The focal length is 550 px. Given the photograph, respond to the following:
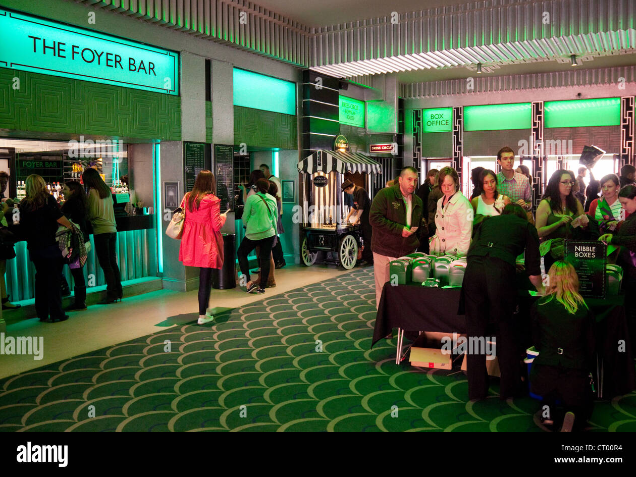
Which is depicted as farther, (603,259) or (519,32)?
(519,32)

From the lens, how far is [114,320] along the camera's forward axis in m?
6.21

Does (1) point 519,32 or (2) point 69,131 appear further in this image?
(1) point 519,32

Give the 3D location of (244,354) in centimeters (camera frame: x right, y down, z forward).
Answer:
(-68, 106, 501)

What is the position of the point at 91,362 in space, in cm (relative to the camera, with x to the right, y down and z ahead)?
(-198, 108, 479)

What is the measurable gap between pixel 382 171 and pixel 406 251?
9.09 metres

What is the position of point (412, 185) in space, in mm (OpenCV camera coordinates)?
(888, -500, 5162)

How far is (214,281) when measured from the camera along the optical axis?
8067 millimetres

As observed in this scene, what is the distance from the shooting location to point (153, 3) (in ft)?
22.8

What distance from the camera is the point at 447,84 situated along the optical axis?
14389 millimetres

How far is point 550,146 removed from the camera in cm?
1353

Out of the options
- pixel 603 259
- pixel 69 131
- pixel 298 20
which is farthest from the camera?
pixel 298 20

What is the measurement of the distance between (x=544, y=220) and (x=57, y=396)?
4434 mm

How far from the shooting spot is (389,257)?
533 cm

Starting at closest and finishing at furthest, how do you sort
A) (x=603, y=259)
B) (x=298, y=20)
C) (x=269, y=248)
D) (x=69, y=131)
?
(x=603, y=259), (x=69, y=131), (x=269, y=248), (x=298, y=20)

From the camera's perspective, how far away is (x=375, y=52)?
30.2 ft

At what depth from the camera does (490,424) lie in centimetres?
350

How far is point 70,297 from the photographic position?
6.77 metres

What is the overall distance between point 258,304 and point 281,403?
315 cm

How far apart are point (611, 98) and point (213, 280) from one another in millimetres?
10491

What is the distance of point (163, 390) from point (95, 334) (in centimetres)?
188

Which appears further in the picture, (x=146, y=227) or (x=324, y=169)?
(x=324, y=169)

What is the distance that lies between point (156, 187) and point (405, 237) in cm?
441
